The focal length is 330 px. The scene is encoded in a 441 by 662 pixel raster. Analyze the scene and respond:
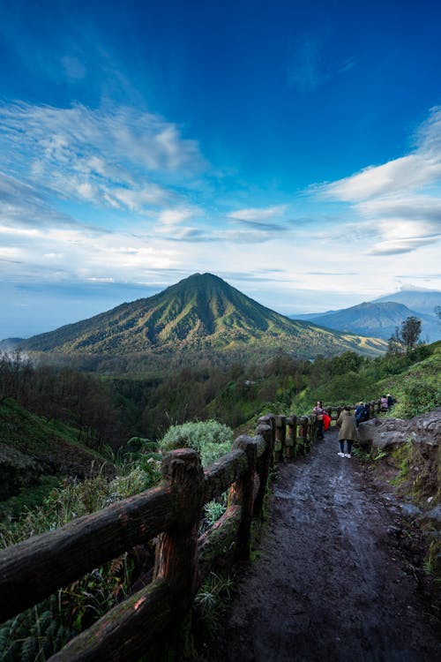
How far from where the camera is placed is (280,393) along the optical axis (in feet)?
182

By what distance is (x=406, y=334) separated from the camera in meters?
61.9

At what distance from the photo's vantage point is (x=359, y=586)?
149 inches

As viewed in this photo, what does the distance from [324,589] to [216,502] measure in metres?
1.74

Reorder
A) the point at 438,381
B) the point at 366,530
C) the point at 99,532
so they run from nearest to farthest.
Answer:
the point at 99,532 < the point at 366,530 < the point at 438,381

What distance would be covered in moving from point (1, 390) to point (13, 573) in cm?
5457

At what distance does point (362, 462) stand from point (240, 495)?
26.4 ft

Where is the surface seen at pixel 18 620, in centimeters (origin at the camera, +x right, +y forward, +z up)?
(-150, 248, -216)

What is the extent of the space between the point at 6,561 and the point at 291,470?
7666mm

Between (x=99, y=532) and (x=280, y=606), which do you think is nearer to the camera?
(x=99, y=532)

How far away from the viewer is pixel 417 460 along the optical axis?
680 centimetres

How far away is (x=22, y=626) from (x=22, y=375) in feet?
235

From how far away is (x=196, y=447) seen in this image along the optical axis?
8.11 m

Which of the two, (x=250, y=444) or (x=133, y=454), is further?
(x=133, y=454)

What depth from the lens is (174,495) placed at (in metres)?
2.34

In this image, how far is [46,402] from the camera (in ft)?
170

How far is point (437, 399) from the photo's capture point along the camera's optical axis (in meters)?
12.1

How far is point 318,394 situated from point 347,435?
21.9 m

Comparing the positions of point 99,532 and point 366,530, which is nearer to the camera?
point 99,532

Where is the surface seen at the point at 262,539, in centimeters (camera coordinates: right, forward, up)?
(58, 457, -287)

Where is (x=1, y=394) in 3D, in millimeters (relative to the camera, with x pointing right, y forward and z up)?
(-26536, 40281, -7635)

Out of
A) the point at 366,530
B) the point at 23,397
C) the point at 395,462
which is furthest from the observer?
the point at 23,397

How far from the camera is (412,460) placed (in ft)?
23.6
